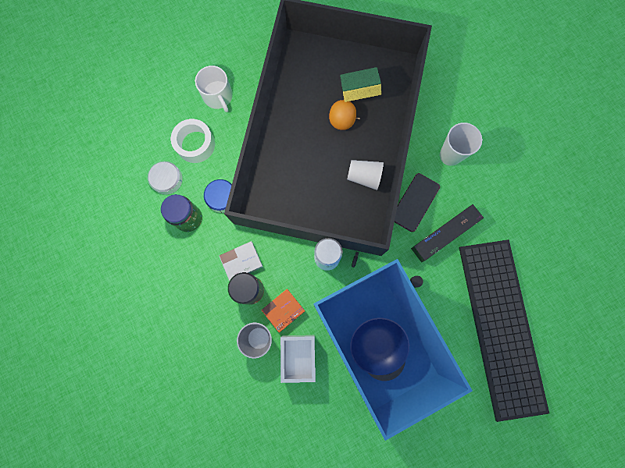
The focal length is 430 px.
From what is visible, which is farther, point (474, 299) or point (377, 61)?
point (377, 61)

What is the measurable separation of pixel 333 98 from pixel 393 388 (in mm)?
788

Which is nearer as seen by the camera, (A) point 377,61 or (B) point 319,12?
(B) point 319,12

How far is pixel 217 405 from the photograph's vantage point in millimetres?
1067

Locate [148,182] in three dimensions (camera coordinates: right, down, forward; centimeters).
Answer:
(-43.1, -13.7, 113.6)

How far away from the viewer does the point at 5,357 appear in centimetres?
109.1

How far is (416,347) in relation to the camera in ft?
3.562

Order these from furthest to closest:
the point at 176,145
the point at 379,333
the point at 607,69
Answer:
the point at 607,69 > the point at 176,145 > the point at 379,333

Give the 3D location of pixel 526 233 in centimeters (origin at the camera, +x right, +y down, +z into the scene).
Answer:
(56.6, -0.1, 113.9)

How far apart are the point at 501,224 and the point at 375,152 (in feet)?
1.266

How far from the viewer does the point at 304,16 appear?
1178 millimetres

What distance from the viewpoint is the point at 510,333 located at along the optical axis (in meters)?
1.077

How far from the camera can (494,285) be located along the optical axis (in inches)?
43.23

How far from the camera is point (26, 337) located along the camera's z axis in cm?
109.9

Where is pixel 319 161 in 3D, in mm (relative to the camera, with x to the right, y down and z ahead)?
(18, -199, 1175)

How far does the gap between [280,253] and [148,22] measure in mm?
784

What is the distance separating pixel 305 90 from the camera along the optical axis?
1212 millimetres

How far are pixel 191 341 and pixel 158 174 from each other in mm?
443

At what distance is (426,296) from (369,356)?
21.8 cm

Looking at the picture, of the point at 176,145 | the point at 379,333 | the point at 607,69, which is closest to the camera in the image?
the point at 379,333

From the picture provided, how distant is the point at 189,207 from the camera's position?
1.040 m

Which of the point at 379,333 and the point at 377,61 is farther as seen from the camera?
the point at 377,61

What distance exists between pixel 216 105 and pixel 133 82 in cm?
25.6
